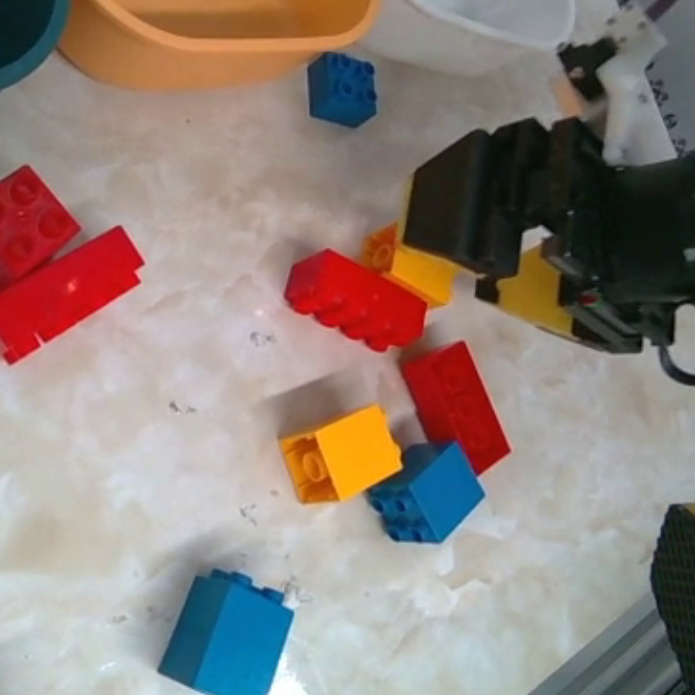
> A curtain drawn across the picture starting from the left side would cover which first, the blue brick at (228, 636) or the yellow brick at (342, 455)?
The blue brick
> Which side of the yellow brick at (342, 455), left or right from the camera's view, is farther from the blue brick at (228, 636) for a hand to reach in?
Right
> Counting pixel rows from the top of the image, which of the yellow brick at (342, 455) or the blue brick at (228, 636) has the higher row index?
The blue brick
